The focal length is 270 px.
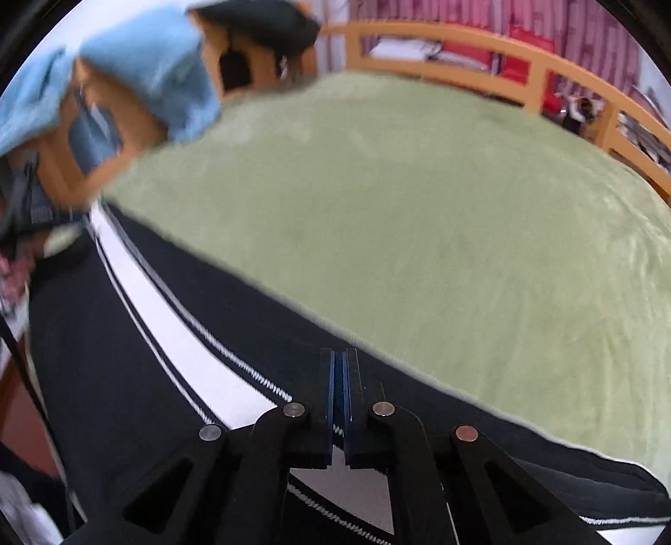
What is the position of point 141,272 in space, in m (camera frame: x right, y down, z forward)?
(-0.210, -0.003, 0.235)

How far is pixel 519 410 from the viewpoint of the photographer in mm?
137

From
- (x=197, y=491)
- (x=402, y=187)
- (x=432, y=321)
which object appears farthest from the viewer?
(x=402, y=187)

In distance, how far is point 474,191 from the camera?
0.995ft

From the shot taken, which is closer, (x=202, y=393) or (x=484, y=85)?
(x=202, y=393)

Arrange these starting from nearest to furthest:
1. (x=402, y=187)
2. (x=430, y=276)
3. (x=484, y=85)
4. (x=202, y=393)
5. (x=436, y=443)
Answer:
(x=436, y=443) < (x=202, y=393) < (x=430, y=276) < (x=402, y=187) < (x=484, y=85)

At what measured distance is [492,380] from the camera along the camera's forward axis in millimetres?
156

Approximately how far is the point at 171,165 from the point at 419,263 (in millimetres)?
526

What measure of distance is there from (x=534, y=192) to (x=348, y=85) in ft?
2.367

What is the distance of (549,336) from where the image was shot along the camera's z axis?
0.557 feet

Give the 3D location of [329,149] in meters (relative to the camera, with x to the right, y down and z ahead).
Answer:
(-0.009, -0.195, 0.397)

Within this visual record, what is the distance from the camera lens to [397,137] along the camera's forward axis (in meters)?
0.421

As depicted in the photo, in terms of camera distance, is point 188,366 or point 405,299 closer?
point 188,366

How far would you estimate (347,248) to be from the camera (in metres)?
0.249

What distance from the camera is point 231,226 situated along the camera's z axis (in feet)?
0.941

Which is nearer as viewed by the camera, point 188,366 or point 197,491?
point 197,491

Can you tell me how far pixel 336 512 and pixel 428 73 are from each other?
1072 mm

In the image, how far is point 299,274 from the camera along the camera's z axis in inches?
9.15

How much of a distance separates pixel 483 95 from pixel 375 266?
85.4cm

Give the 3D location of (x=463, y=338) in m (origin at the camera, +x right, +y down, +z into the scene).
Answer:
(0.095, 0.048, 0.180)

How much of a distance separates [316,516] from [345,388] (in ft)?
0.323

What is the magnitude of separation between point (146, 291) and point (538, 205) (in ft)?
1.589

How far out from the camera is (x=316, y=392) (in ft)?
0.285
